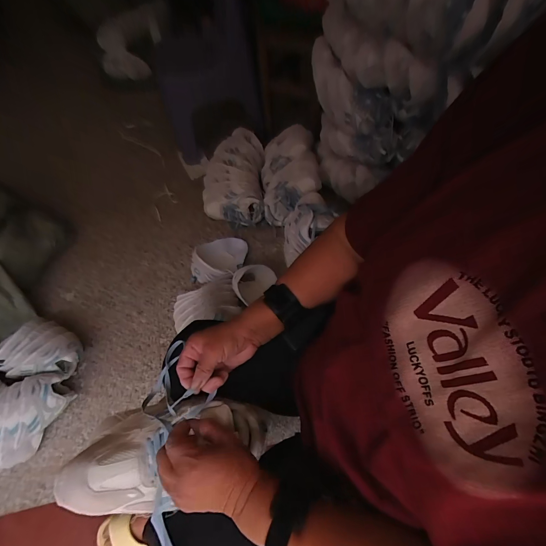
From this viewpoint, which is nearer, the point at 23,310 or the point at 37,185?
the point at 23,310

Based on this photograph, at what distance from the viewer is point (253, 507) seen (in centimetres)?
26.4

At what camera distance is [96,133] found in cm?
136.3

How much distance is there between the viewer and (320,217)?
72.2 cm

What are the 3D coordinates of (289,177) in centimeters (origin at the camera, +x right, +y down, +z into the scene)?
(6.0, -31.8, 97.0)

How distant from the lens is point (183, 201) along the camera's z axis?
1188 millimetres

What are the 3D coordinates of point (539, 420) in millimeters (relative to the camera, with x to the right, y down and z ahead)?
(146, 81, 141)

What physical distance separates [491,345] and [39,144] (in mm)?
1727

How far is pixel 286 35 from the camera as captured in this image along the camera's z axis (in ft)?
2.941

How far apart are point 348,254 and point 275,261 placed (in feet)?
2.214

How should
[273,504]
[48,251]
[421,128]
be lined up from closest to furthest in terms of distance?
[273,504] < [421,128] < [48,251]

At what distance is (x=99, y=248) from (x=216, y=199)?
51.2 centimetres

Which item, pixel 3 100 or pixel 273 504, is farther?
pixel 3 100

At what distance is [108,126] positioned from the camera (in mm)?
1375

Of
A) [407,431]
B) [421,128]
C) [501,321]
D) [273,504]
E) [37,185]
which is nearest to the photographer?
[501,321]

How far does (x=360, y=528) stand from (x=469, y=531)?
11.2cm

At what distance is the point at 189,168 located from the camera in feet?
4.264

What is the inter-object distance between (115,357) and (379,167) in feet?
3.444

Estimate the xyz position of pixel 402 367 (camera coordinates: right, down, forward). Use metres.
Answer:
(0.107, 0.078, 0.221)

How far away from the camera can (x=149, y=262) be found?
106.1 cm

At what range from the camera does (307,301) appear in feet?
1.222

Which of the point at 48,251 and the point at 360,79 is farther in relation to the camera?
the point at 48,251

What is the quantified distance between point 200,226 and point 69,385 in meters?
0.688
